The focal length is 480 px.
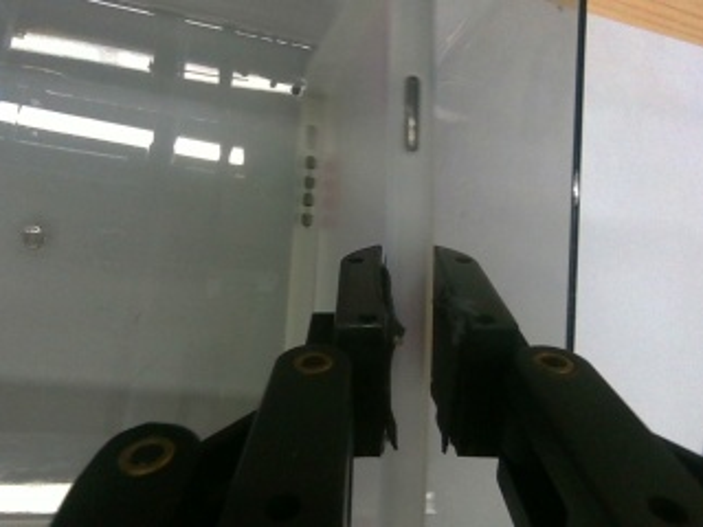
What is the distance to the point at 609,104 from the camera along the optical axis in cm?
20.3

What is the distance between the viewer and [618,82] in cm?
20.5

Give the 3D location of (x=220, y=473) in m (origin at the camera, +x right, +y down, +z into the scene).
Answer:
(-0.017, 0.027, 0.062)

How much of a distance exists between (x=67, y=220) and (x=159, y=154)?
0.035 metres

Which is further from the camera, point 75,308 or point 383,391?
point 75,308

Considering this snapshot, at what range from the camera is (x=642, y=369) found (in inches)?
7.70

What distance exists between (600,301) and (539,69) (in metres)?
0.100

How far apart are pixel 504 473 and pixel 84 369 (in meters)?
0.130

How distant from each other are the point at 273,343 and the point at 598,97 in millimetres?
170

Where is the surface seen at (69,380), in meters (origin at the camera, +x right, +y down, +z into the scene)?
(-0.086, 0.036, 0.146)

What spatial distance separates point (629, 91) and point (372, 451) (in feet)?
0.668

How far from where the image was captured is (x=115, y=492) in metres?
0.051

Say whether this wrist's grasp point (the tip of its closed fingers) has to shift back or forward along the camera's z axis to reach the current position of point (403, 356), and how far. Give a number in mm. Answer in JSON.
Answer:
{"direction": "back", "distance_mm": 26}

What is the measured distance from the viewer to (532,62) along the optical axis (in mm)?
196

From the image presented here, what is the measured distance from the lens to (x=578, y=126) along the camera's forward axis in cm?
19.9

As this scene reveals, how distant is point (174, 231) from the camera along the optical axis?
0.157 meters

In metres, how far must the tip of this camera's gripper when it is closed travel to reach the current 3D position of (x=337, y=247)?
0.060

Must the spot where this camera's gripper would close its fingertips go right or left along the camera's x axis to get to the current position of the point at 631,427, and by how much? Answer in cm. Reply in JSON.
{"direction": "right", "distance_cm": 2.4}

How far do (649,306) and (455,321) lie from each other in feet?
0.537

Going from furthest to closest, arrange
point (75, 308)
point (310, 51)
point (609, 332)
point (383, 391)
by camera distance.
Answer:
point (609, 332)
point (310, 51)
point (75, 308)
point (383, 391)

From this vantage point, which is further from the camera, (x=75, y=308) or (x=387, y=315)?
(x=75, y=308)

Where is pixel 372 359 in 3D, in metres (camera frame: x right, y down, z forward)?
(0.003, 0.015, 0.077)

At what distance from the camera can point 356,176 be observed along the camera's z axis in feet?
0.564

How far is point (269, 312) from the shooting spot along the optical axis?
0.162 m

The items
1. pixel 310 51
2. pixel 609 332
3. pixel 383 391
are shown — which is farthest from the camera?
pixel 609 332

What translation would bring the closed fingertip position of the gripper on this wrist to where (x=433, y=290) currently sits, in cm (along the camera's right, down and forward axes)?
(0.5, -0.1, -2.5)

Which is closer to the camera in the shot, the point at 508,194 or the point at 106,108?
the point at 106,108
